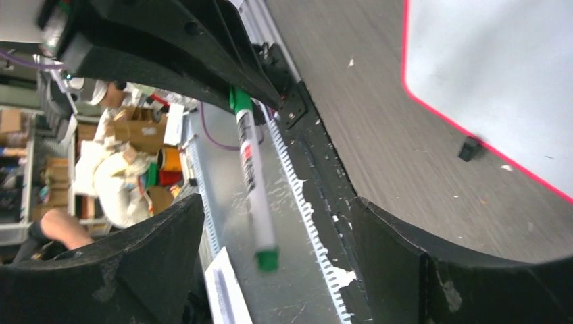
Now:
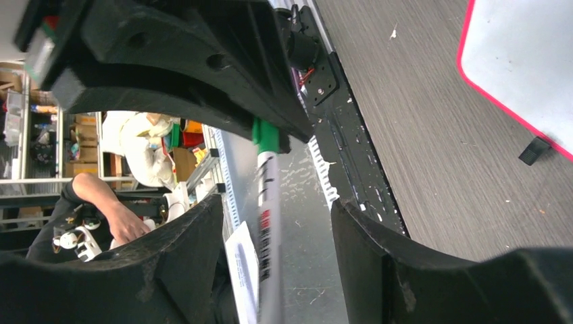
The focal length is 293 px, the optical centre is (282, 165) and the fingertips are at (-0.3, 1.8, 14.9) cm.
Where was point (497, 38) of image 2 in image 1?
[429, 59]
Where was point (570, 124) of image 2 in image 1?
[491, 125]
